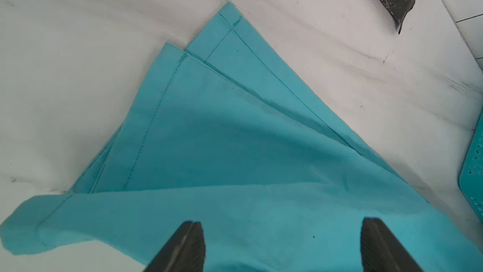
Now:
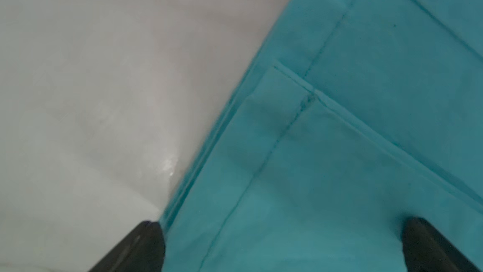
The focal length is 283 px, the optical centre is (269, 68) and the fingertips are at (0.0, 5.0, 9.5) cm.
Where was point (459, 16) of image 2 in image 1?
[260, 52]
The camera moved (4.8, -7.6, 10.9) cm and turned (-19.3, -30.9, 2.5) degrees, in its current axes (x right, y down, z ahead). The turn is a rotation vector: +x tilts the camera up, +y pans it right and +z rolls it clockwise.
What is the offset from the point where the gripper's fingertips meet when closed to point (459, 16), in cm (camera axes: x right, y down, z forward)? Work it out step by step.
Match in image 1: (260, 52)
Lens distortion: small
Without the rotation = (260, 52) rotated by (19.3, 30.9, -2.5) degrees = (432, -66)
Parallax in y = -66 − 16 = -82 px
Pixels from centre = -66 − 68 = -134 px
Depth = (focal length × move down − pixels from centre × move ahead) ÷ parallax = (283 × (-7.6) − (-134) × 10.9) ÷ (-82) = (-2150.8 − (-1460.6)) ÷ (-82) = -690.2 ÷ (-82) = 8.4 cm
Right of the camera = (x − centre x) × depth ÷ focal length = (459 − 269) × 8.4 ÷ 283 = 5.6 cm
Down from the camera = (y − centre y) × depth ÷ focal length = (16 − 68) × 8.4 ÷ 283 = -1.5 cm
From the fingertips = (right, down, depth) − fingertips = (5.6, -1.5, 8.4) − (0.0, 5.0, 9.5) = (5.6, -6.5, -1.1) cm
Between the fingers? no
